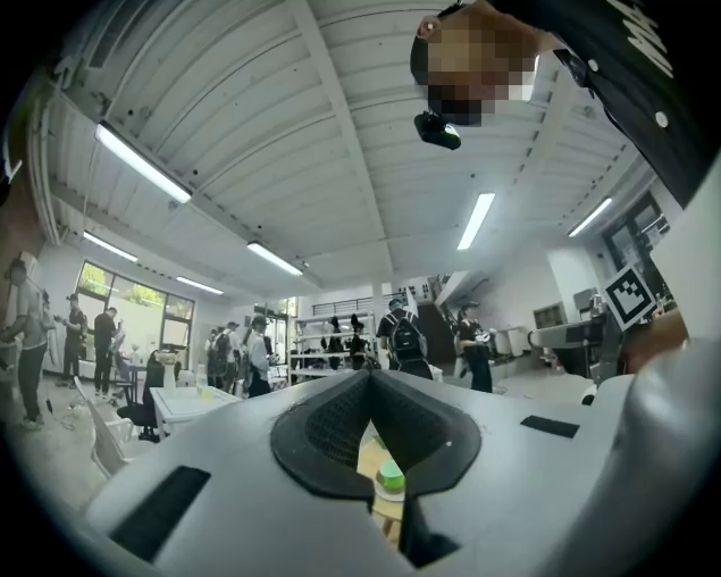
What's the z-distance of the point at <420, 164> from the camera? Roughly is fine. Approx. 5 feet
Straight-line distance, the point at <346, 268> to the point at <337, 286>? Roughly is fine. Approx. 2 feet
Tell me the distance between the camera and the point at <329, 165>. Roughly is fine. Approx. 5 feet
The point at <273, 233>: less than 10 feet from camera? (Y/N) Y
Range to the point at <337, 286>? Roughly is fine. Approx. 14 feet
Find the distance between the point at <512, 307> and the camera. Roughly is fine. Approx. 11 feet
